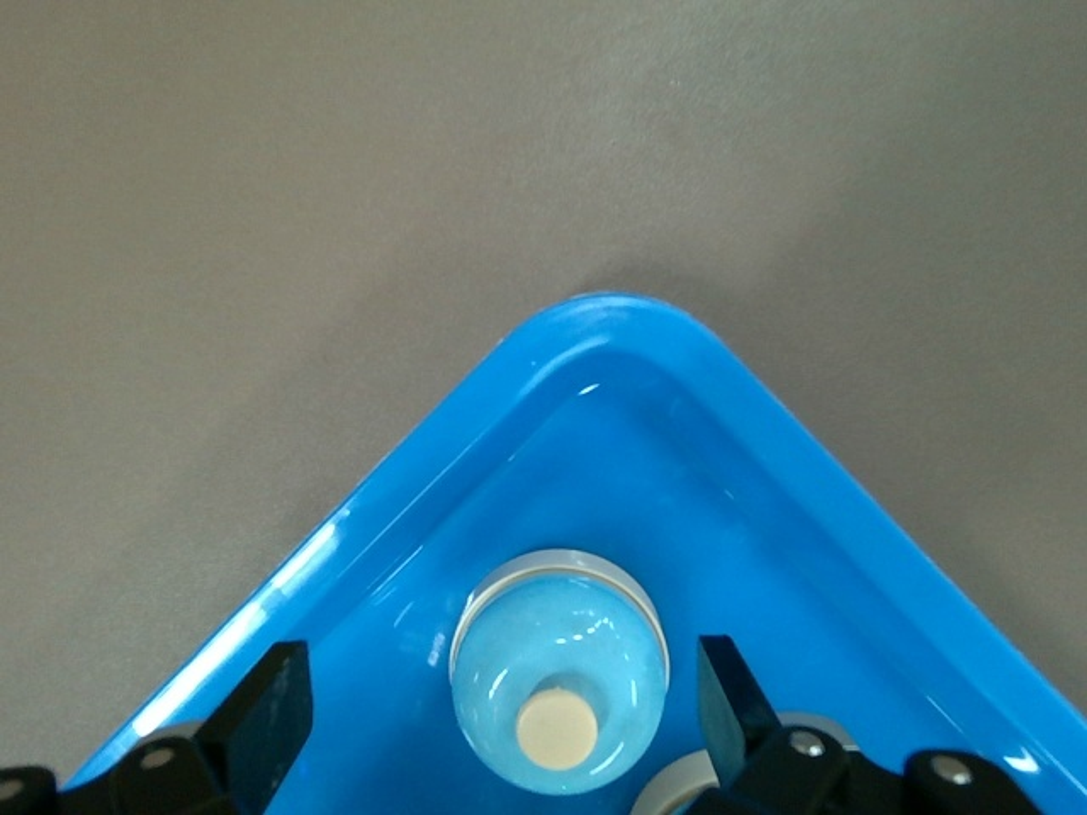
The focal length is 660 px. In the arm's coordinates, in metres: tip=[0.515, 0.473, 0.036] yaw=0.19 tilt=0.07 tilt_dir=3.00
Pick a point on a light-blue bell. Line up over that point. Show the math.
Light-blue bell: pixel (561, 649)
Spot straight below the gripper: (505, 644)
Offset right in the image ≈ 0.014 m
Offset up in the image ≈ -0.001 m
Image right, in the arm's axes = (cos(yaw), sin(yaw)) = (cos(0.19), sin(0.19)) = (0.982, 0.189)
Image up, in the arm's axes = (-sin(yaw), cos(yaw)) = (-0.189, 0.982)
Move = offset right × image right + offset up × image up = 0.014 × (0.982, 0.189) + (-0.001) × (-0.189, 0.982) = (0.014, 0.002) m
New position = tip + move = (0.515, 0.473) + (0.014, 0.002) = (0.529, 0.475) m
Length of the move = √(0.014² + 0.002²) = 0.014 m
Lined up already (within 0.02 m)? 0.014 < 0.02, so yes
